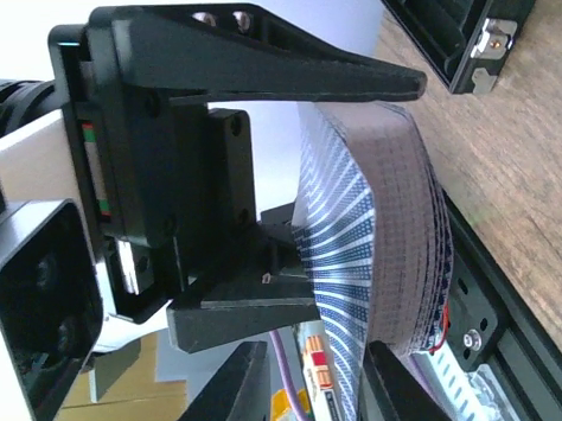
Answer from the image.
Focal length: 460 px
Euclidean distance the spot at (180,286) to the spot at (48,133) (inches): 2.7
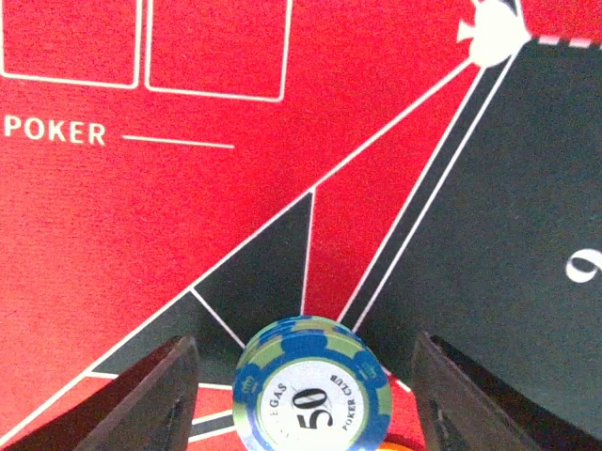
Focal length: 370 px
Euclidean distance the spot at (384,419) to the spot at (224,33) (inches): 4.1
